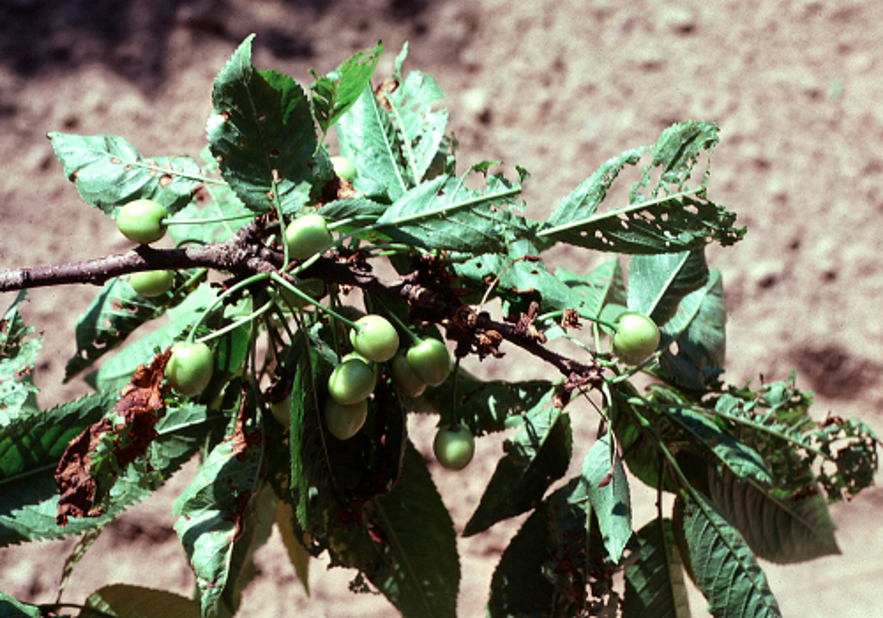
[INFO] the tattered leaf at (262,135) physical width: 34mm
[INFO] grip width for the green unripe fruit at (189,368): 15mm
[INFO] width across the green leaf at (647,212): 36mm
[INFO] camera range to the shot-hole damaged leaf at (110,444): 366mm
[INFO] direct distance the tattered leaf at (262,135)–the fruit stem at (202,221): 35mm
